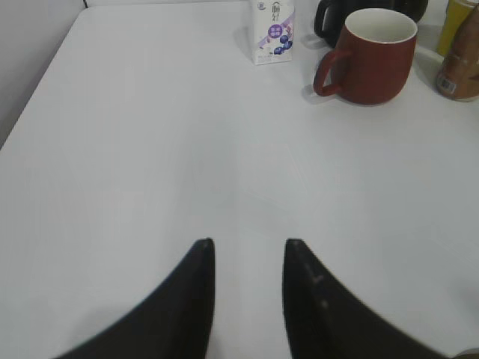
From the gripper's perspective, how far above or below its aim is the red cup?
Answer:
I'd say 4.1 cm up.
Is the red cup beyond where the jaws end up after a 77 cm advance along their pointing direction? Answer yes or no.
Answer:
no
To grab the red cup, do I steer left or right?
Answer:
Right.
